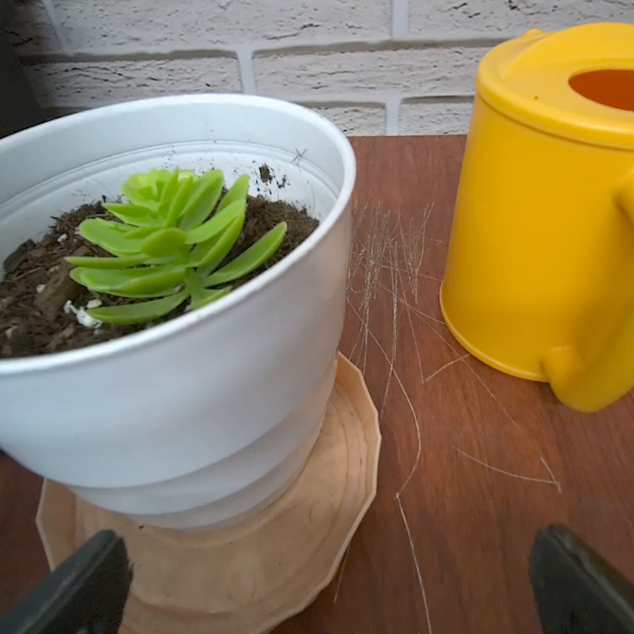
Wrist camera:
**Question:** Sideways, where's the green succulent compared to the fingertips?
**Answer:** 45 mm to the left.

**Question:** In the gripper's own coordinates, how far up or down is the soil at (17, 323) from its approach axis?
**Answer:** 33 mm up.

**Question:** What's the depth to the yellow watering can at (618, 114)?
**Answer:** 132 mm.

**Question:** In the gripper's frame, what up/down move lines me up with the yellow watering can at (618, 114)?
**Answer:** 81 mm up.

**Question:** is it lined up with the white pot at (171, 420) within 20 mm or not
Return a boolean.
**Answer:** False

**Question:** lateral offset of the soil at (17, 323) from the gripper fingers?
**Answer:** 88 mm to the left.

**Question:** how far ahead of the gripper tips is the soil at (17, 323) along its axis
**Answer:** 40 mm.

